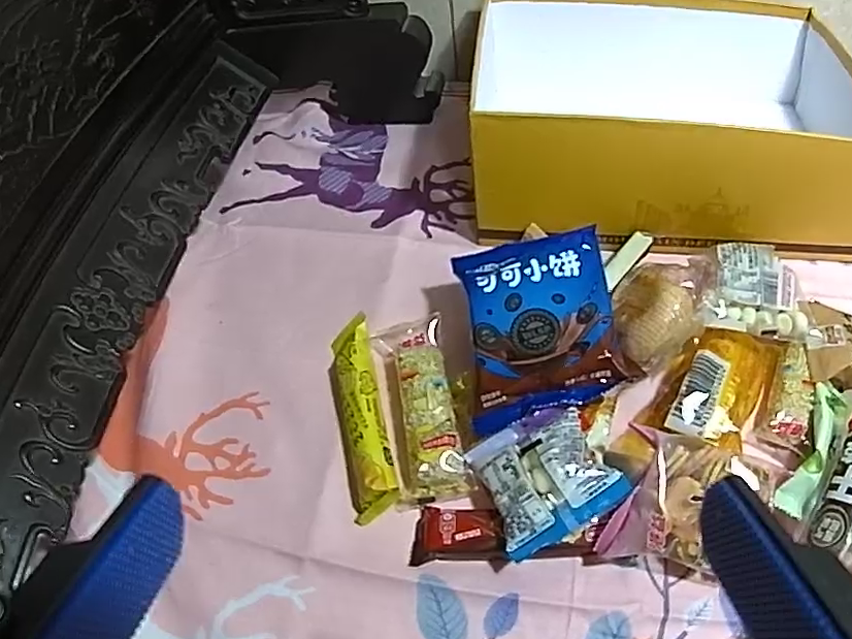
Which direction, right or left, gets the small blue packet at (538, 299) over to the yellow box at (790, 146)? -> right
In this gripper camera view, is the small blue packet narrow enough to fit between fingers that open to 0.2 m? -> yep
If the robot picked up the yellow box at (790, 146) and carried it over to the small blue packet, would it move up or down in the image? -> down
